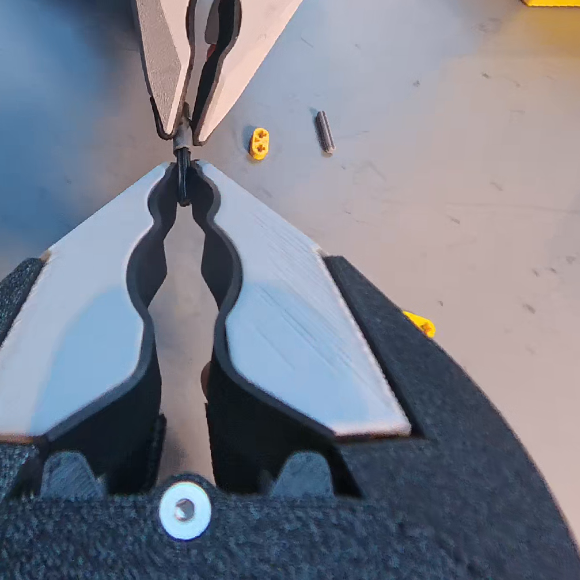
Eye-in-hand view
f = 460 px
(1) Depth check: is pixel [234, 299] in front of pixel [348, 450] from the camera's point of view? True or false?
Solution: False.
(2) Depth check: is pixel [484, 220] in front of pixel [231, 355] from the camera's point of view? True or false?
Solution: False.
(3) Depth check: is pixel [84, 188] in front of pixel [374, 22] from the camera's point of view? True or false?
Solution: True.
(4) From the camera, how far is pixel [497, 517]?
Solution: 6.7 cm.
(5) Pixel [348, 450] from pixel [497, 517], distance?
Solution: 1.7 cm.
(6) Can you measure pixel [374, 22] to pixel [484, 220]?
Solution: 13.5 cm.
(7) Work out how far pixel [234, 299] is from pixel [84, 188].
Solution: 11.4 cm.
